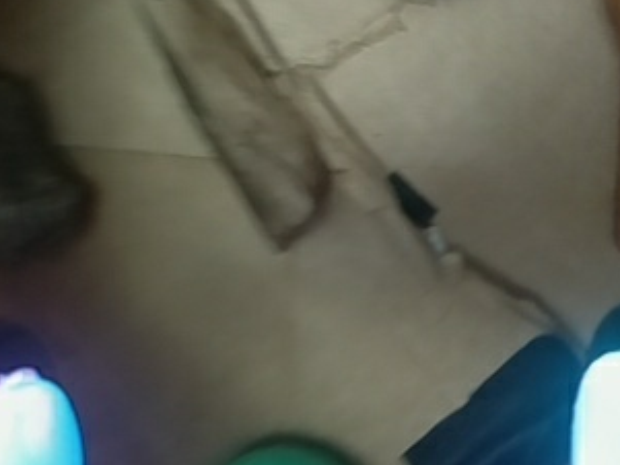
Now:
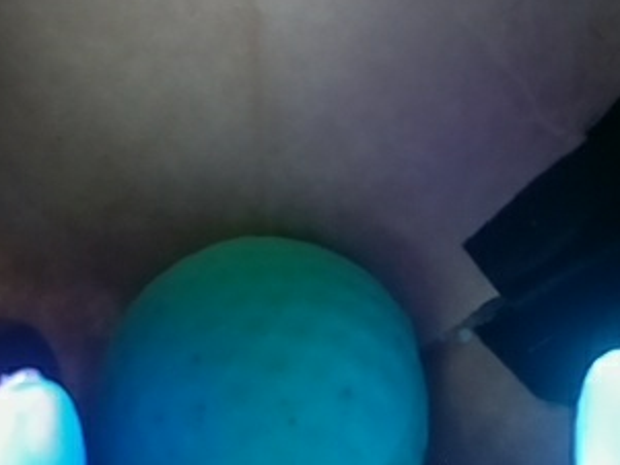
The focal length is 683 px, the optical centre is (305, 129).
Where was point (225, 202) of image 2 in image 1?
[261, 420]
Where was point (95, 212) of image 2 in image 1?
[181, 419]
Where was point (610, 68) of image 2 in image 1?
[481, 365]
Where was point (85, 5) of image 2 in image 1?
[194, 302]
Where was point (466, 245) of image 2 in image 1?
[403, 456]
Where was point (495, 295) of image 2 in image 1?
out of view
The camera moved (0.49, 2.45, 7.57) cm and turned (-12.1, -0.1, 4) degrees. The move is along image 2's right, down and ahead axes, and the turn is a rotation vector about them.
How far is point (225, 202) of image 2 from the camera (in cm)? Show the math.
Same point in image 1: (261, 420)
Lens distortion: small
With the camera's turn undone = (261, 420) rotated by (12.1, 0.1, -4) degrees = (279, 264)
Disparity in y = 264 - 202 = 62 px
Pixels from centre = 264 - 129 = 135 px
Depth = (focal length * move down - pixels from centre * move ahead) / disparity = (683 * 2.45 - 135 * 7.57) / 62 = (1673.35 - 1021.95) / 62 = 651.4 / 62 = 10.5 cm
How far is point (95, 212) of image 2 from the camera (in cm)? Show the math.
Same point in image 1: (181, 419)
Lens distortion: small
With the camera's turn undone = (181, 419) rotated by (12.1, 0.1, -4) degrees = (204, 268)
Disparity in x = 204 - 95 = 109 px
Pixels from centre = 204 - 305 = -101 px
Depth = (focal length * move right - pixels from centre * move ahead) / disparity = (683 * 0.49 - (-101) * 7.57) / 109 = (334.67 - (-764.57)) / 109 = 1099.24 / 109 = 10.1 cm
